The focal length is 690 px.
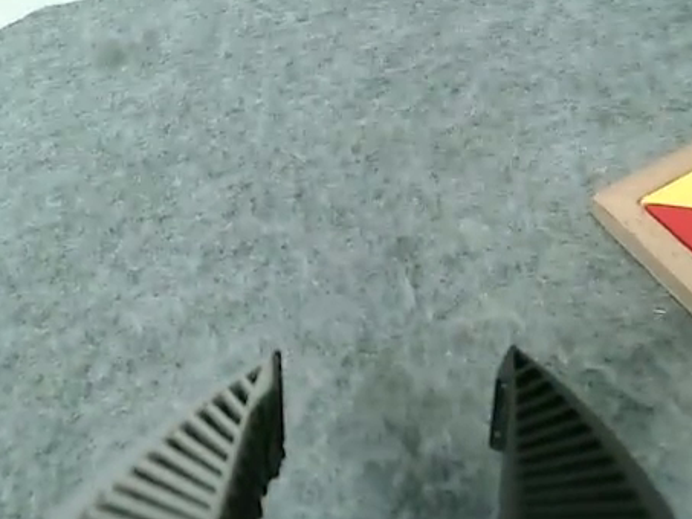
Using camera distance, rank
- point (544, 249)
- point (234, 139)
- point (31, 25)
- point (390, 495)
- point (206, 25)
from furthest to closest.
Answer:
point (31, 25) → point (206, 25) → point (234, 139) → point (544, 249) → point (390, 495)

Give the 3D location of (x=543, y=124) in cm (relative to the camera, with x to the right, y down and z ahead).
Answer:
(7.3, -5.0, 25.3)

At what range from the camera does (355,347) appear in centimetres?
21.9

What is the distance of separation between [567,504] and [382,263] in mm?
154

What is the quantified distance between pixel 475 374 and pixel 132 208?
0.529 feet

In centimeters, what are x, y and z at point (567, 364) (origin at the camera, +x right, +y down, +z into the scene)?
(6.3, 3.0, 19.8)

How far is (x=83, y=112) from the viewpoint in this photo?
1.109 feet

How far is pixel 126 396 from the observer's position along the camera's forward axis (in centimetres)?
23.1

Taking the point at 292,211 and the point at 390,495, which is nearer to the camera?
the point at 390,495

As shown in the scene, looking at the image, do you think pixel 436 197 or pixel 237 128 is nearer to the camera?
pixel 436 197

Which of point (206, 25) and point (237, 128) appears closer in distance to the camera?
point (237, 128)

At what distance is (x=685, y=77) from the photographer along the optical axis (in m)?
0.25

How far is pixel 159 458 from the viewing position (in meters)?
0.09

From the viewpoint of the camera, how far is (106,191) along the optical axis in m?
0.30

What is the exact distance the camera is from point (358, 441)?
0.658 feet

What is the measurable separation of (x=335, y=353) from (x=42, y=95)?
0.23 metres

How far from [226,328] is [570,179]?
0.13 metres

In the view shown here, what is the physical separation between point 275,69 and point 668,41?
0.17 meters

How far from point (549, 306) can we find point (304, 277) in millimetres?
83

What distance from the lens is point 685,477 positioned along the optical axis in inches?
6.82

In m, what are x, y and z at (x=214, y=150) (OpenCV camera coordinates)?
(-0.056, -0.047, 0.295)

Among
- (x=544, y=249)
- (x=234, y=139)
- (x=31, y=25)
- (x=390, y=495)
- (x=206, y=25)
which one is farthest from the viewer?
(x=31, y=25)

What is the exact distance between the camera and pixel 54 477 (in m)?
0.22
